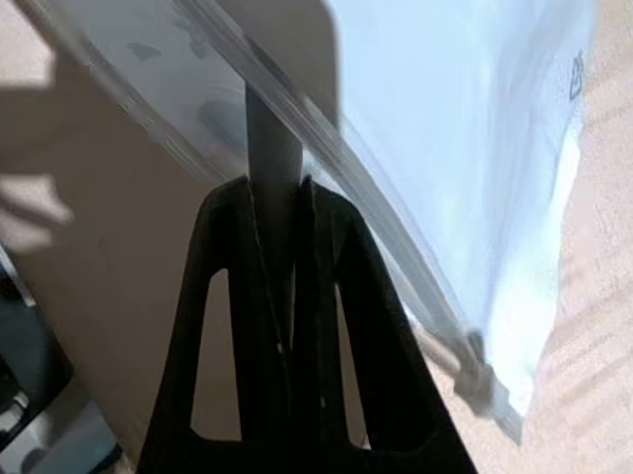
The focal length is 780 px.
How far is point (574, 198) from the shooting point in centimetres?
25.4

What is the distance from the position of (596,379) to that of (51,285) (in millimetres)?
175

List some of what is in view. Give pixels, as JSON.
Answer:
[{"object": "toothbrush", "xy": [268, 146]}]

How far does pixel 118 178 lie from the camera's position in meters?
0.223

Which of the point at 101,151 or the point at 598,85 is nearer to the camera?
the point at 101,151

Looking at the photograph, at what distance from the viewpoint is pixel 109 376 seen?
23.3 cm

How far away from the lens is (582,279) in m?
0.258

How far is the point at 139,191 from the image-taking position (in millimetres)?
224

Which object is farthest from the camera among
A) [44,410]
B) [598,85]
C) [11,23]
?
[44,410]

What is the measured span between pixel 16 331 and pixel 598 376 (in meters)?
0.600

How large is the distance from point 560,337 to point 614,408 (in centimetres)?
3.1

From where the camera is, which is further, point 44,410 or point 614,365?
point 44,410

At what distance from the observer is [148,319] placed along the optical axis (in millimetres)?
229

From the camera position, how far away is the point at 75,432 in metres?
0.753

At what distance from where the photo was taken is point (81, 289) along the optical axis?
8.92 inches

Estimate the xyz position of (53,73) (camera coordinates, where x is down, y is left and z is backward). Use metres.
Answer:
(-0.047, 0.076, -0.215)

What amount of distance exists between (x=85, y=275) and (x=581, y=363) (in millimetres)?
159

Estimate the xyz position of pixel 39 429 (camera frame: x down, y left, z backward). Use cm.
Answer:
(19.1, 27.4, -74.2)
